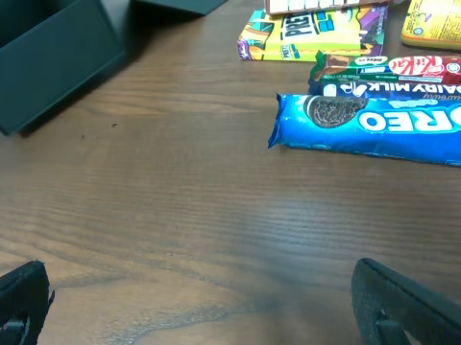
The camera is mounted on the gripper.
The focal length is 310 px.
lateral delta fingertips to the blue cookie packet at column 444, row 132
I'd say 171 mm to the right.

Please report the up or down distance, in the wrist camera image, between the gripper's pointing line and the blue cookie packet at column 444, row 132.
Looks like 7 mm up.

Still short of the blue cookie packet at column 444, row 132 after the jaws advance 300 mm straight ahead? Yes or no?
no

